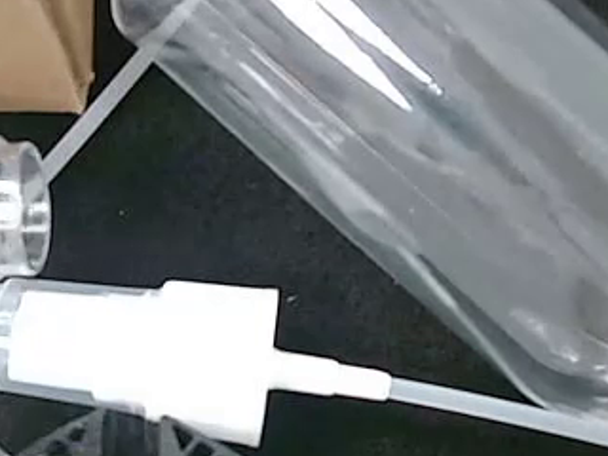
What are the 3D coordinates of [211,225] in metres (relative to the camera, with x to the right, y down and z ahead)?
(-0.019, -0.001, 0.178)

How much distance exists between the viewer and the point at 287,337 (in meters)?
0.175

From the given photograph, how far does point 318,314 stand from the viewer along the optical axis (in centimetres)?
17.6

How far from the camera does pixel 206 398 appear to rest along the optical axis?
4.87 inches

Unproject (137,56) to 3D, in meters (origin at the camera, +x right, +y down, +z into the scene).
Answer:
(-0.035, -0.036, 0.182)

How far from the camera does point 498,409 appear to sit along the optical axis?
0.174 metres

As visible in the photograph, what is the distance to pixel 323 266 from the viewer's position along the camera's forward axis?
0.584 ft

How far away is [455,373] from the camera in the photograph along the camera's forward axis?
17.6cm

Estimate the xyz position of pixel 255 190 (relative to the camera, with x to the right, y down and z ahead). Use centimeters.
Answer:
(-1.0, -0.8, 18.0)

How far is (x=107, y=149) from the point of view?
17.9 centimetres

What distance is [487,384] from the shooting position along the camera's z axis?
0.176 m

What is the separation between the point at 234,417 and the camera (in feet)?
0.407
